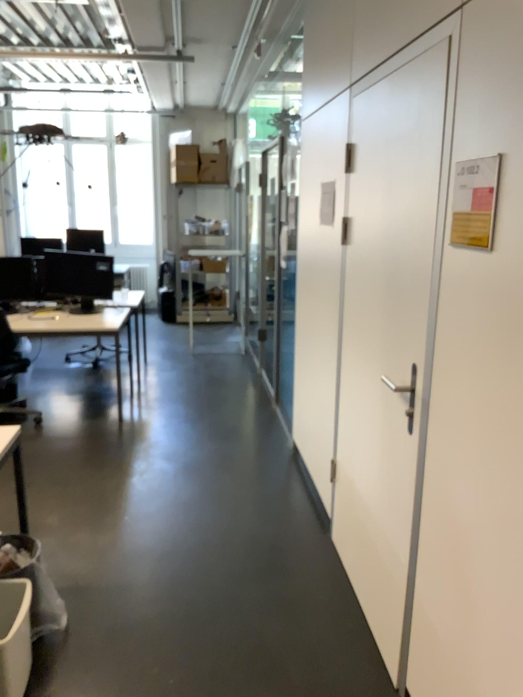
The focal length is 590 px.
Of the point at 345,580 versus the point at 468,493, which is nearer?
the point at 468,493

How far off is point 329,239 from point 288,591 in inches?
68.0

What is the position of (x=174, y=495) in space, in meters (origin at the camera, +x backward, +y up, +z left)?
(-3.28, -0.86, 0.48)

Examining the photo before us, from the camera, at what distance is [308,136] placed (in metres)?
3.29

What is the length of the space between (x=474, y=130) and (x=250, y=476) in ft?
8.44

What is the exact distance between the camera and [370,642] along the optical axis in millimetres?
2230

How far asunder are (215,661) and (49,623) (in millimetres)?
626

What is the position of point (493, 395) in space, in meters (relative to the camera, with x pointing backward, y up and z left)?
(-1.33, -0.12, -0.53)

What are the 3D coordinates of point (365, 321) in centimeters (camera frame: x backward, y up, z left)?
(-233, 8, -41)

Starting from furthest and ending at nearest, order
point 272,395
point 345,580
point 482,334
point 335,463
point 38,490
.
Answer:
point 272,395 > point 38,490 > point 335,463 > point 345,580 > point 482,334

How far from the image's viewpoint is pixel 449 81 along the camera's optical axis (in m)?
1.54

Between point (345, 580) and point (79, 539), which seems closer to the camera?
point (345, 580)

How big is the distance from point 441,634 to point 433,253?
3.49 ft

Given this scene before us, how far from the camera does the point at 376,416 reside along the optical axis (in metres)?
2.19

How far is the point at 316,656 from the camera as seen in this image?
2.14m

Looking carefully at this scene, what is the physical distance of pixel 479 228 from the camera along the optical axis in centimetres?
135

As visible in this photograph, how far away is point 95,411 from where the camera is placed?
4.52 meters

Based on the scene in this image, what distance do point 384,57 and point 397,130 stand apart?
306 mm

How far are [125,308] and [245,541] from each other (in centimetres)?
241

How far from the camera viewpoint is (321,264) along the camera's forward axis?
325cm

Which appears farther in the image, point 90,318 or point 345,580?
point 90,318

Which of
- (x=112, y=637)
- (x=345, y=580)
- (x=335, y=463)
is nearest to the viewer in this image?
(x=112, y=637)

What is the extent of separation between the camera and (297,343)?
3.67m
